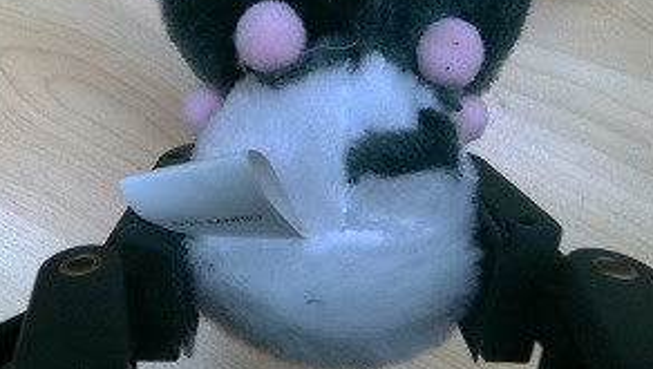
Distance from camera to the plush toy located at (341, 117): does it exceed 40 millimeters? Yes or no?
yes

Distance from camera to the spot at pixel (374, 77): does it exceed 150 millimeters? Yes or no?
no

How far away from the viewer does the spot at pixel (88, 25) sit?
168 millimeters

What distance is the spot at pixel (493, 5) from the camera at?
69 millimeters

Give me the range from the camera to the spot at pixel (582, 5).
197 millimeters

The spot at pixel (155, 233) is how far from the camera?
73 millimeters

